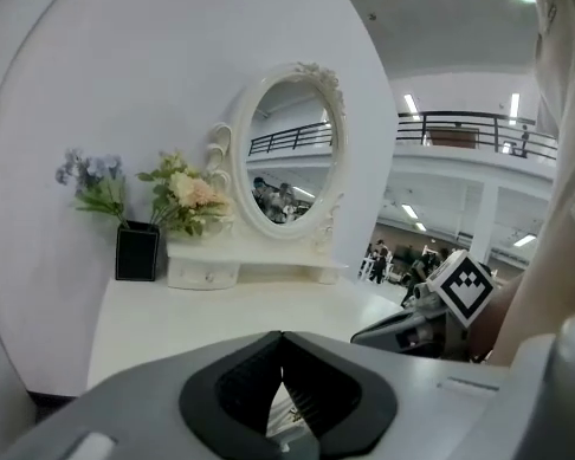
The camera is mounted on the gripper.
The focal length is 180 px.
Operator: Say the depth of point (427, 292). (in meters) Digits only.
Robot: 0.214
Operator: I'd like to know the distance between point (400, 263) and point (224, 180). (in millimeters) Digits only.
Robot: 5292
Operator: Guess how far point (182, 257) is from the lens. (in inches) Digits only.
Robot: 13.5
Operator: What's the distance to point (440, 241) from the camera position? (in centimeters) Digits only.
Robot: 417.4
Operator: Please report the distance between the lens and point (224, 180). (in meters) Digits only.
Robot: 0.473
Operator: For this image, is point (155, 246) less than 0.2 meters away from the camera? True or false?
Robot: false
